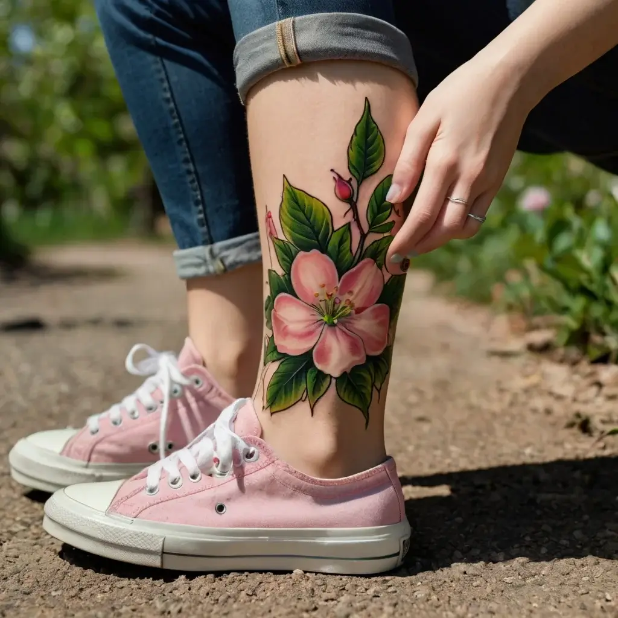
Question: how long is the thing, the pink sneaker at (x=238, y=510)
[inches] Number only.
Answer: 10.7

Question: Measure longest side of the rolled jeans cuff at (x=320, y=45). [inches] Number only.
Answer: 4.9

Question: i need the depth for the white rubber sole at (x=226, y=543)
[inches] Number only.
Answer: 34.9

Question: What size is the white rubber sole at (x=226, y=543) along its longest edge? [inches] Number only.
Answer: 10.7

